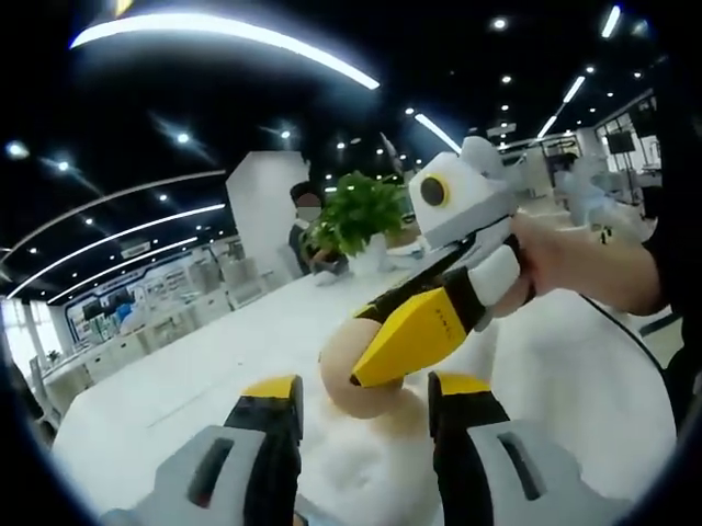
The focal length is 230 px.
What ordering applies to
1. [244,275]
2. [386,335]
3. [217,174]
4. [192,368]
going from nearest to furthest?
[386,335] < [192,368] < [244,275] < [217,174]

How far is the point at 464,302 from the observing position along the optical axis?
0.315ft

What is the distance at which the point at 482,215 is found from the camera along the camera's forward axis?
0.14 metres

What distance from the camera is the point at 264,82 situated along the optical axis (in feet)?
6.44

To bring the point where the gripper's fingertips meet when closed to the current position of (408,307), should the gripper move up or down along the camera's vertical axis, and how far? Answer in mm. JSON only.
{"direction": "up", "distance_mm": 34}

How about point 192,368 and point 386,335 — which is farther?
point 192,368

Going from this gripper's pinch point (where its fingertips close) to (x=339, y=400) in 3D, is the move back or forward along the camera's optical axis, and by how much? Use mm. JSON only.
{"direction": "back", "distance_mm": 28}

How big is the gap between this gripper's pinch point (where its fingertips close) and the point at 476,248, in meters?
0.10

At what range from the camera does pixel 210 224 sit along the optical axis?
4.32 metres

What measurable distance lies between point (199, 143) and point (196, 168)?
67.0cm

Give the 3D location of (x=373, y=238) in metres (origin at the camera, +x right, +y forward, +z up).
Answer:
(0.041, 0.722, 0.089)

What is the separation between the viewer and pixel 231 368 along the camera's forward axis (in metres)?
0.36

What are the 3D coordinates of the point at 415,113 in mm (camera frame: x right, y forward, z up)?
(971, 3394, 2725)

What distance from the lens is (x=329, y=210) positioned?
71.5 centimetres

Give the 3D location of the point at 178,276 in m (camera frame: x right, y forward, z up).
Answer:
(-3.868, 3.823, -0.207)

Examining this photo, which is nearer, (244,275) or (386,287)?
(386,287)

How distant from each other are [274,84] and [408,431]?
3.24m

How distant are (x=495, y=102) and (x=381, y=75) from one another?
9.126 ft

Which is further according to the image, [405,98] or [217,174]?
[217,174]

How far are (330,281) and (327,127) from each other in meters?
3.53

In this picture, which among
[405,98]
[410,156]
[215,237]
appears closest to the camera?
[405,98]

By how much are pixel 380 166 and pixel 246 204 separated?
2953mm

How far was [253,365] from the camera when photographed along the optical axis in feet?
1.17

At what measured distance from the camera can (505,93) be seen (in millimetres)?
2972

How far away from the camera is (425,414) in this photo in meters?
0.13

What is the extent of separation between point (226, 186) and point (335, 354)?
4.84m

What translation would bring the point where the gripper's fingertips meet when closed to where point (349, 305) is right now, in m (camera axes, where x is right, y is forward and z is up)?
(-0.023, 0.413, -0.039)
